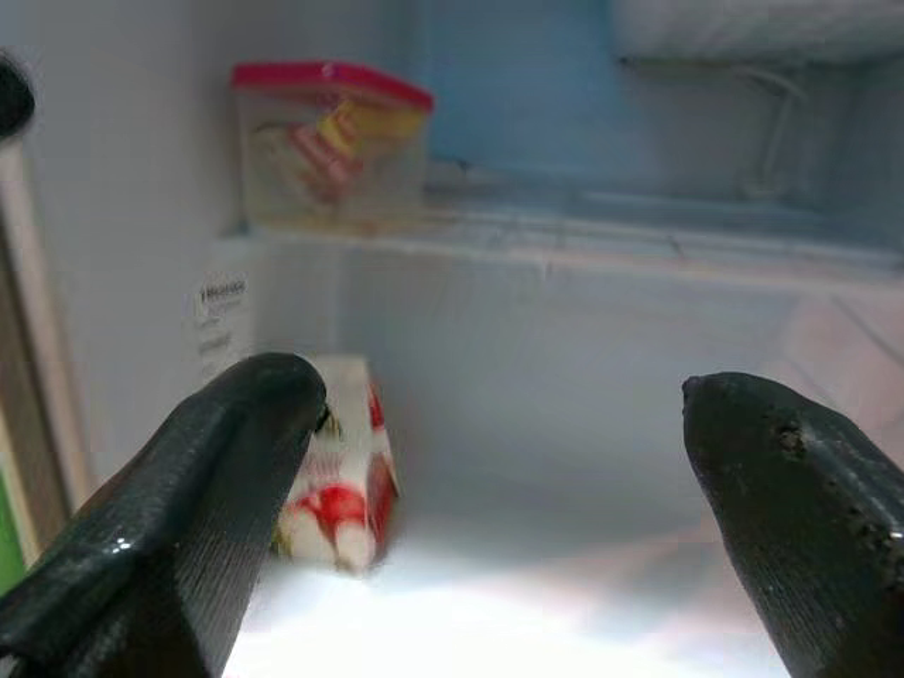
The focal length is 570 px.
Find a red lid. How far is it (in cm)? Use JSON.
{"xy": [302, 74], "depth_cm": 23.1}
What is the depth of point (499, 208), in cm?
37.7
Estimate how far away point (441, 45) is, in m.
0.45
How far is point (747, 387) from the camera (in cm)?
8.3
